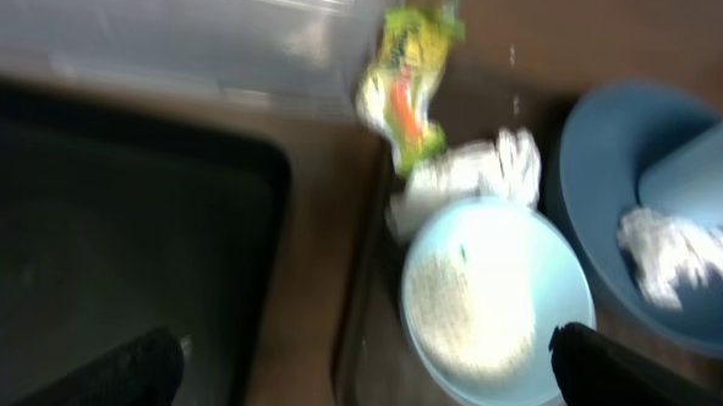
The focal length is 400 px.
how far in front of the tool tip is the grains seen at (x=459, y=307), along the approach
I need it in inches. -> 4.9 inches
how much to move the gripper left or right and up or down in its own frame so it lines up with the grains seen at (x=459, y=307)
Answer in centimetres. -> Right: 6.0 centimetres / down: 9.5 centimetres
